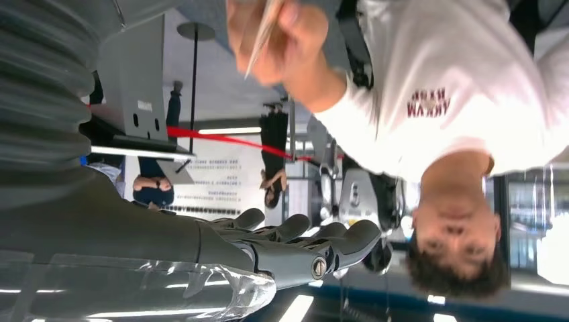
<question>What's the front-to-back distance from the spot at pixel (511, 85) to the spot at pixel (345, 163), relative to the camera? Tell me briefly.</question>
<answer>Around 1.062m deeper.</answer>
